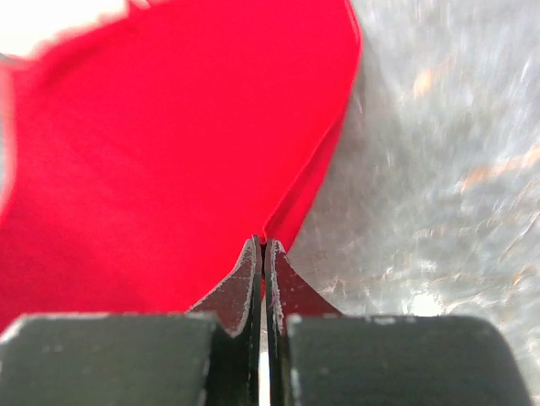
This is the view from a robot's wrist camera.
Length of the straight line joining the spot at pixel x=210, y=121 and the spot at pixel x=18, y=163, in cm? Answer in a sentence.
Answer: The distance is about 24.9 cm.
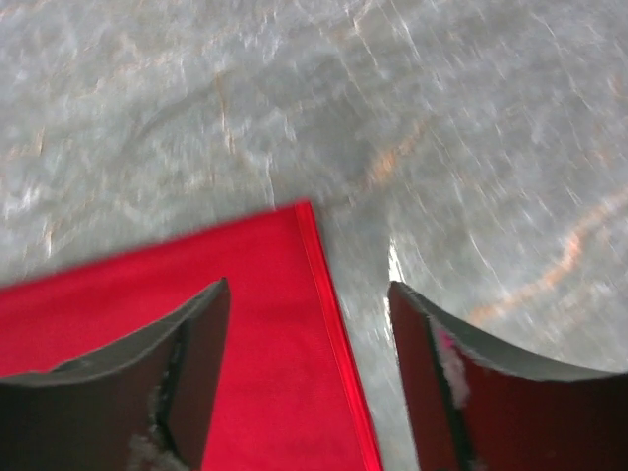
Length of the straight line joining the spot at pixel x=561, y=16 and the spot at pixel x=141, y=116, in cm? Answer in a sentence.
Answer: The distance is about 22.7 cm.
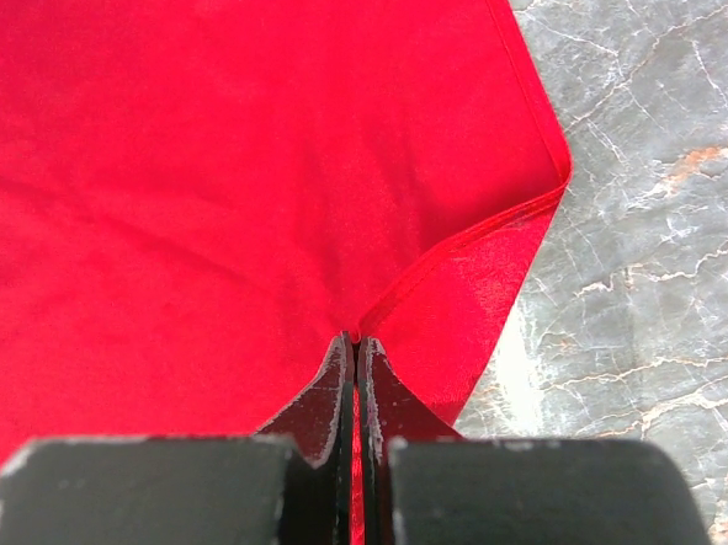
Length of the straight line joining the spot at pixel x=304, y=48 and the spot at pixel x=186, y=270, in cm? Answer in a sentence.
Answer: The distance is about 12.1 cm.
